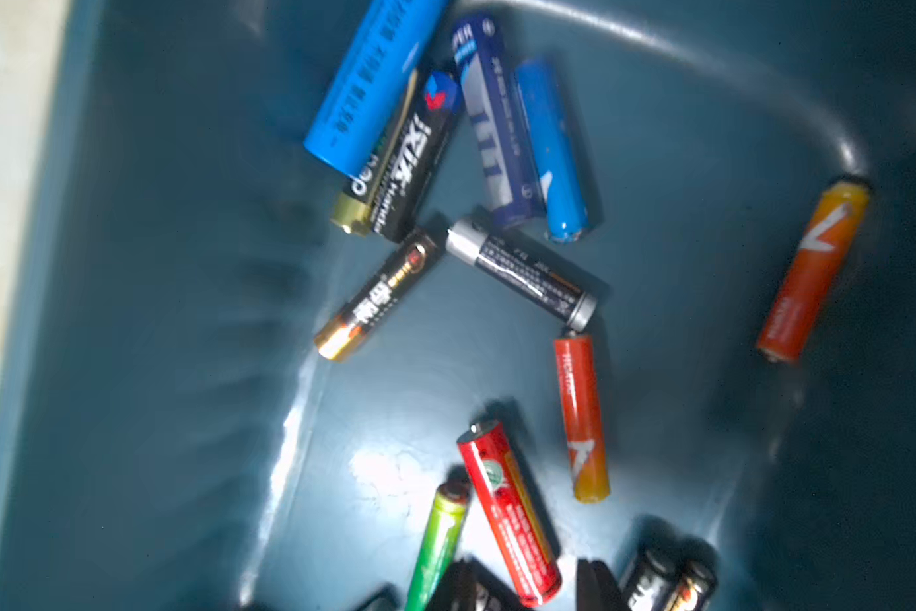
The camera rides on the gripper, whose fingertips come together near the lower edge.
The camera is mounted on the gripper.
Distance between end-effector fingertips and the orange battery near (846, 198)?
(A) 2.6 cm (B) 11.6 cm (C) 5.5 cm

B

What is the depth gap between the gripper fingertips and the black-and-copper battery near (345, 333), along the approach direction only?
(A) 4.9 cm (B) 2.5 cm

A

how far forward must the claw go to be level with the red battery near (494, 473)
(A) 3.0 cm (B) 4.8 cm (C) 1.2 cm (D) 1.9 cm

A

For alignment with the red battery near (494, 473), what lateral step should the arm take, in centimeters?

Left by 0.7 cm.

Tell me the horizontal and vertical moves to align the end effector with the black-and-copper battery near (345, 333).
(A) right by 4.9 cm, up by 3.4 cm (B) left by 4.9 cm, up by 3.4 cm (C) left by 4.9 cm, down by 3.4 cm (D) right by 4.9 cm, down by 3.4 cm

B

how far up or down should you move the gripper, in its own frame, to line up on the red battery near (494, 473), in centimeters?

Up by 0.3 cm.

